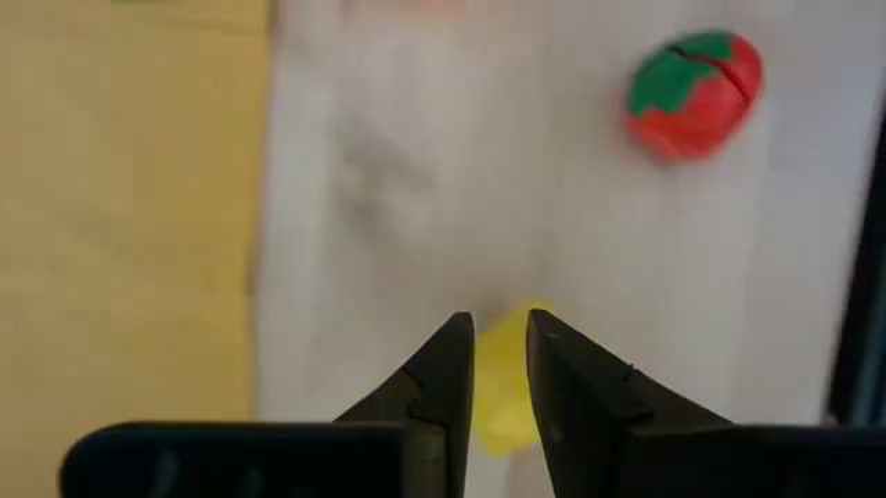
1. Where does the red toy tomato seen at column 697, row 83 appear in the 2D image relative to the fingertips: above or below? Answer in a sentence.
In the 2D image, the red toy tomato seen at column 697, row 83 is above the fingertips.
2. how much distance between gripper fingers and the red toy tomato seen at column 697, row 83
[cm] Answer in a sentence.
The gap from the gripper tips to the red toy tomato seen at column 697, row 83 is around 11.0 cm.
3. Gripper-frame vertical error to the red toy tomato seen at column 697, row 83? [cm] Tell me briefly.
Move the gripper 5.8 cm up.
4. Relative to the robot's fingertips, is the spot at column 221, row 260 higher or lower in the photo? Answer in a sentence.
In the photo, the spot at column 221, row 260 appears higher than the robot's fingertips.
